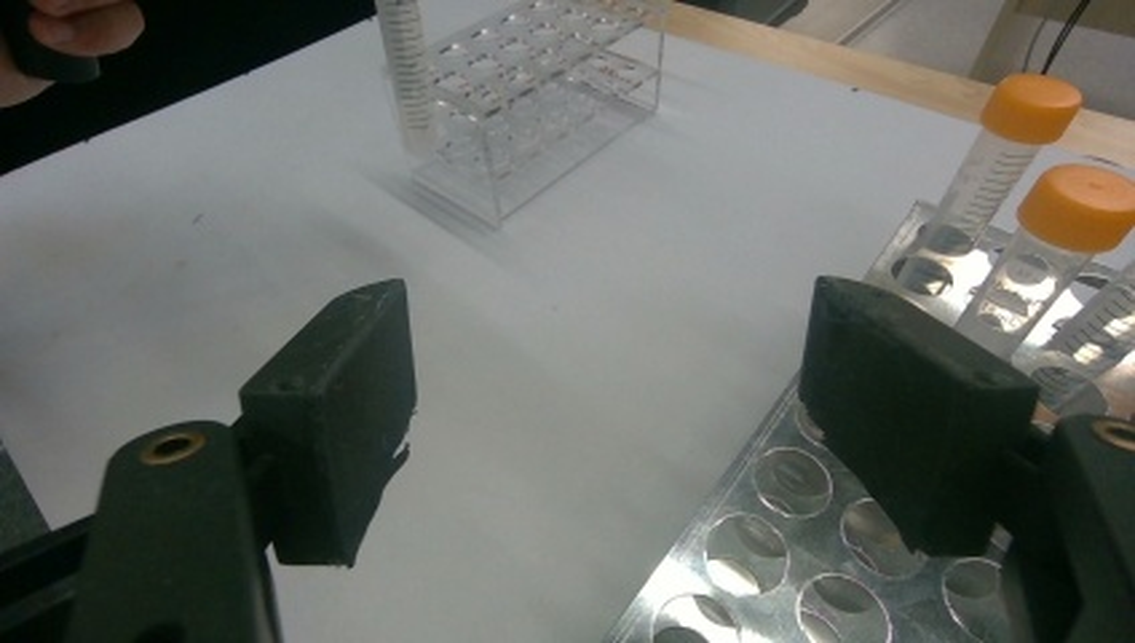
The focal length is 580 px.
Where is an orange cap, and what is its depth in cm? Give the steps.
Position in the image: (1034, 103)
Endpoints: (1016, 140), (1048, 75)
Size in pixels = sqrt((1048 - 1016)^2 + (140 - 75)^2) = 72 px
Real size: about 2.1 cm
Distance from the camera = focal length * real size / size in pixels = 580 * 2.1 / 72 = 16.9 cm
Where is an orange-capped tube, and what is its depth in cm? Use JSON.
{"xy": [1077, 207], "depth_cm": 12.7}
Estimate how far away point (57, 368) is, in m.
0.282
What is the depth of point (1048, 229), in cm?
13.3
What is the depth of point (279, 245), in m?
0.332
